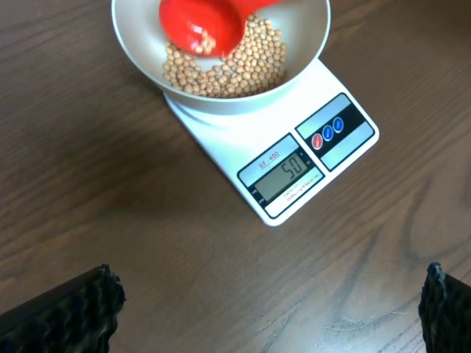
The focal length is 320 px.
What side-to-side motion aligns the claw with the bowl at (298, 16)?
Right: 2.3 cm.

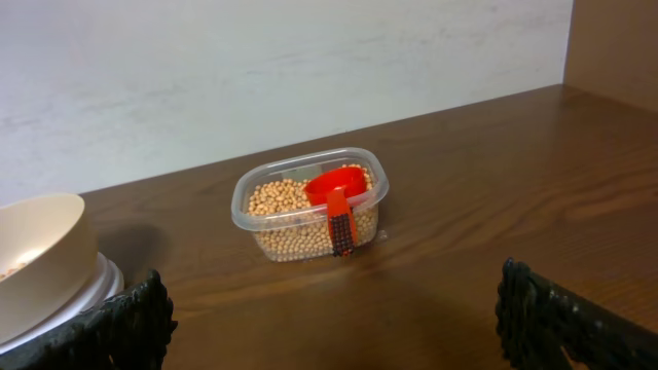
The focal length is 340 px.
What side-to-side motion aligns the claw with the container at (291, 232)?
Left: 3.5 cm.

